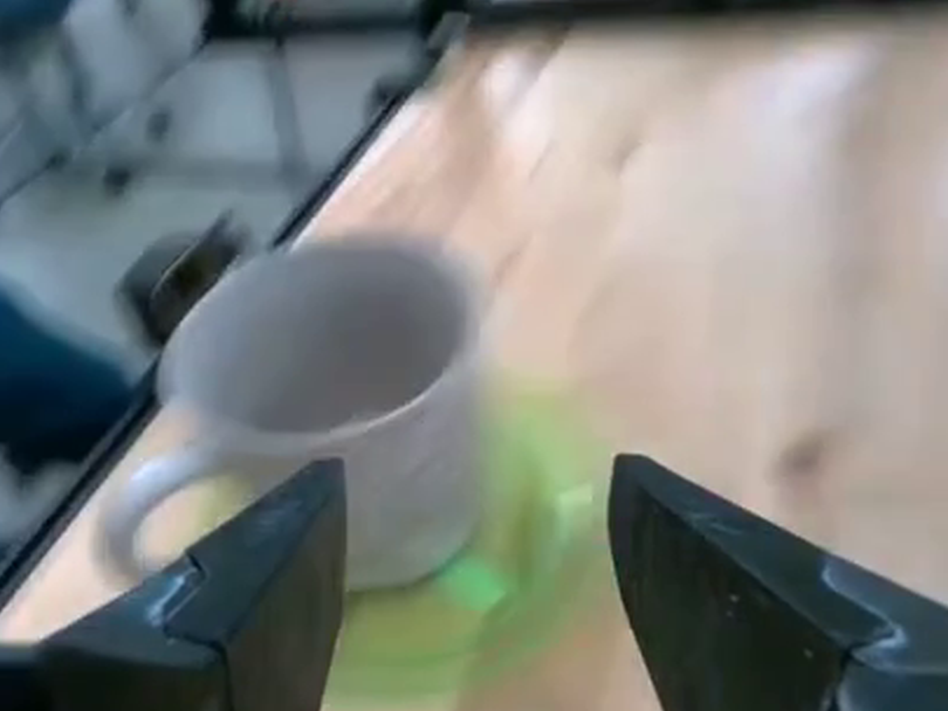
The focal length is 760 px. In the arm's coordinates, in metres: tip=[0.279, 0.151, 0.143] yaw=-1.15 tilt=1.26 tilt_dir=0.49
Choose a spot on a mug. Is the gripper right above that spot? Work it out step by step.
Mug: at (319, 361)
Spot straight below the gripper: below the picture
Gap right in the picture ≈ -0.062 m
Gap up in the picture ≈ 0.161 m
Picture right, in the arm's axes = (cos(yaw), sin(yaw)) = (cos(-1.15), sin(-1.15)) = (0.408, -0.913)
Picture up, in the arm's axes = (-sin(yaw), cos(yaw)) = (0.913, 0.408)
Move = gap right * picture right + gap up * picture up = -0.062 * (0.408, -0.913) + 0.161 * (0.913, 0.408) = (0.122, 0.122) m
Target = tip + move = (0.279, 0.151) + (0.122, 0.122) = (0.401, 0.273) m
Distance to move = sqrt(0.122^2 + 0.122^2) = 0.173 m
Lined up (within 0.02 m)? 0.173 >= 0.02, so no
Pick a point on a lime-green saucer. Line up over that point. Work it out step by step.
Lime-green saucer: at (438, 632)
Spot straight below the gripper: below the picture
Gap right in the picture ≈ -0.028 m
Gap up in the picture ≈ 0.077 m
Picture right, in the arm's axes = (cos(yaw), sin(yaw)) = (cos(-1.15), sin(-1.15)) = (0.408, -0.913)
Picture up, in the arm's axes = (-sin(yaw), cos(yaw)) = (0.913, 0.408)
Move = gap right * picture right + gap up * picture up = -0.028 * (0.408, -0.913) + 0.077 * (0.913, 0.408) = (0.059, 0.057) m
Target = tip + move = (0.279, 0.151) + (0.059, 0.057) = (0.338, 0.208) m
Distance to move = sqrt(0.059^2 + 0.057^2) = 0.082 m
Lined up before moving (within 0.02 m)? 0.082 >= 0.02, so no
